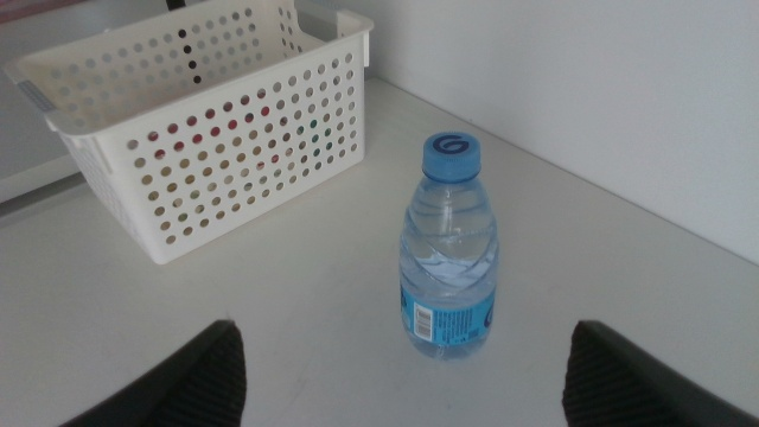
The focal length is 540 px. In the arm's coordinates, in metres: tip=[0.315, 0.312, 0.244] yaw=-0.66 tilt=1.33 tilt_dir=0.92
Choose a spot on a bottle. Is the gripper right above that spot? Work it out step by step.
Bottle: pixel (448, 256)
Spot straight below the gripper: below the image
Error right in the image: about 0.028 m
Error up in the image: about 0.162 m
Image right, in the arm's axes = (cos(yaw), sin(yaw)) = (cos(-0.66), sin(-0.66)) = (0.790, -0.613)
Image up, in the arm's axes = (-sin(yaw), cos(yaw)) = (0.613, 0.790)
Move = error right * image right + error up * image up = 0.028 * (0.790, -0.613) + 0.162 * (0.613, 0.790) = (0.121, 0.111) m
Goal = tip + move = (0.315, 0.312) + (0.121, 0.111) = (0.436, 0.423) m
Length of the move = sqrt(0.121^2 + 0.111^2) = 0.164 m
Lined up (within 0.02 m)? 0.164 >= 0.02, so no
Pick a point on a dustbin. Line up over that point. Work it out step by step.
Dustbin: pixel (225, 131)
Spot straight below the gripper: below the image
Error right in the image: about -0.139 m
Error up in the image: about 0.320 m
Image right, in the arm's axes = (cos(yaw), sin(yaw)) = (cos(-0.66), sin(-0.66)) = (0.790, -0.613)
Image up, in the arm's axes = (-sin(yaw), cos(yaw)) = (0.613, 0.790)
Move = error right * image right + error up * image up = -0.139 * (0.790, -0.613) + 0.320 * (0.613, 0.790) = (0.086, 0.338) m
Goal = tip + move = (0.315, 0.312) + (0.086, 0.338) = (0.401, 0.650) m
Length of the move = sqrt(0.086^2 + 0.338^2) = 0.349 m
Lined up already (within 0.02 m)? 0.349 >= 0.02, so no
